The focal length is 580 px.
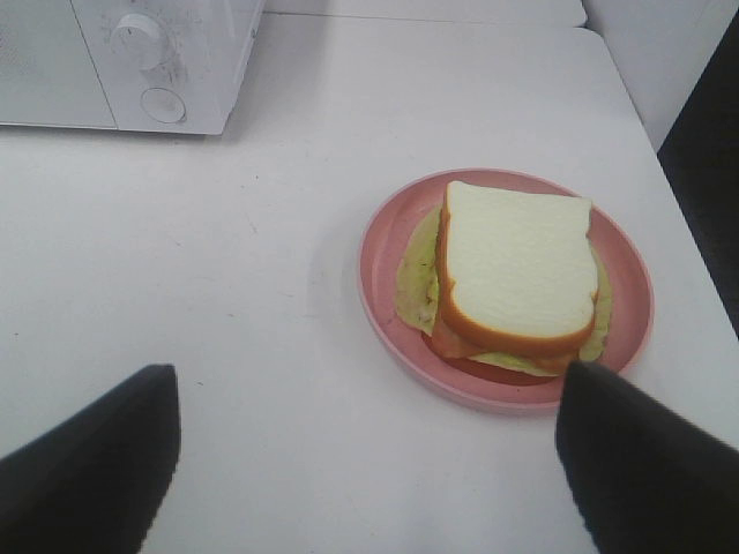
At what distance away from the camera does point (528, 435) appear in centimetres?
36.8

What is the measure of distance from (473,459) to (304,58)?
0.453m

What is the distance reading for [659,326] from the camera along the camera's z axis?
16.79 inches

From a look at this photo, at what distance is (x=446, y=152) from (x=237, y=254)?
218 millimetres

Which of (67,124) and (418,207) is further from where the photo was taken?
(67,124)

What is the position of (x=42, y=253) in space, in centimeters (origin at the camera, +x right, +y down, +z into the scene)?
(-25.1, -0.1, 44.7)

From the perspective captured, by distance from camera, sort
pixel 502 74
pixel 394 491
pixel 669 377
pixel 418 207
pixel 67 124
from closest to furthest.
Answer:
pixel 394 491 < pixel 669 377 < pixel 418 207 < pixel 67 124 < pixel 502 74

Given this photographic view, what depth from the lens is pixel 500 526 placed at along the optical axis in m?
0.333

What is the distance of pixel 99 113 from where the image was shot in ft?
1.640

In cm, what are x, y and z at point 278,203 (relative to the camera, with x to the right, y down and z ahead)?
(-7.7, -4.3, 48.9)

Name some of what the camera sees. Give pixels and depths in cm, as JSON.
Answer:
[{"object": "pink round plate", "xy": [381, 271], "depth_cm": 43.3}, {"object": "sandwich", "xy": [514, 271], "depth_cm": 38.4}]

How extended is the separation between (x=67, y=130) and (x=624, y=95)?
0.552m

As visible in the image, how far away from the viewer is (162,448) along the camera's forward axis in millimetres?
109

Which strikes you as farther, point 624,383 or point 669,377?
point 669,377

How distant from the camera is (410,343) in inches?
15.67

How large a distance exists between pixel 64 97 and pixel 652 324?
49.0 cm

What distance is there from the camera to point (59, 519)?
7.5 cm

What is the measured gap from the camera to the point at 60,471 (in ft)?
0.254
